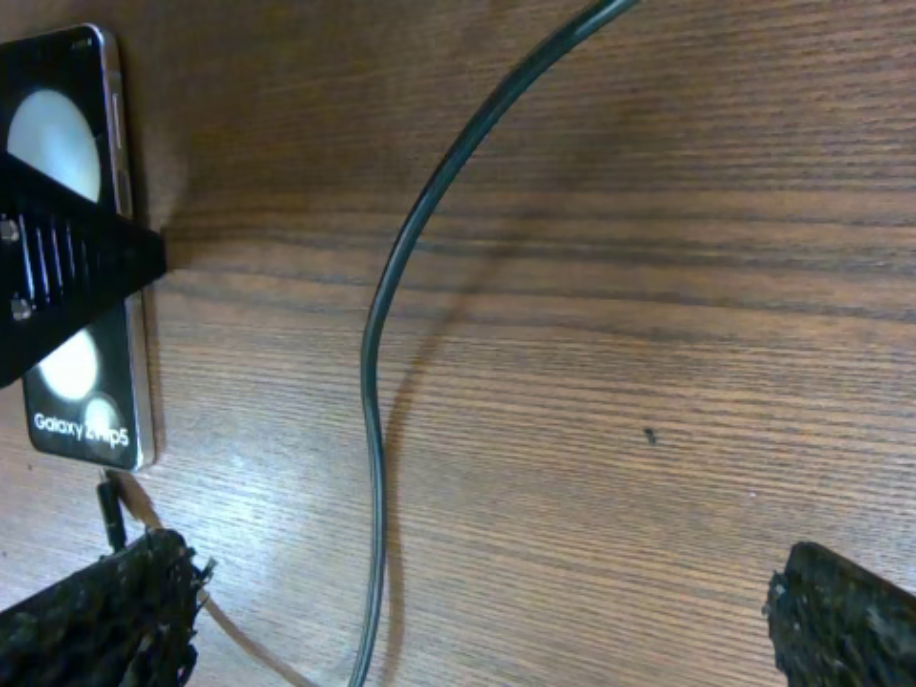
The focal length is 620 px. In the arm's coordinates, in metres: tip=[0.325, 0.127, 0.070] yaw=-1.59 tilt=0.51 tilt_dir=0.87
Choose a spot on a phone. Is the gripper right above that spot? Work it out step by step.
Phone: pixel (52, 75)
Spot straight below the gripper: (608, 439)
Gap right in the image ~ -0.207 m
Gap up in the image ~ 0.117 m
Image right, in the arm's axes = (cos(yaw), sin(yaw)) = (cos(-1.59), sin(-1.59)) = (-0.019, -1.000)
Image up, in the arm's axes = (-sin(yaw), cos(yaw)) = (1.000, -0.019)
Move = gap right * image right + gap up * image up = -0.207 * (-0.019, -1.000) + 0.117 * (1.000, -0.019) = (0.121, 0.205) m
Goal = tip + move = (0.325, 0.127) + (0.121, 0.205) = (0.446, 0.332) m
Distance to move = sqrt(0.121**2 + 0.205**2) = 0.238 m
Lined up (within 0.02 m)? 0.238 >= 0.02, so no
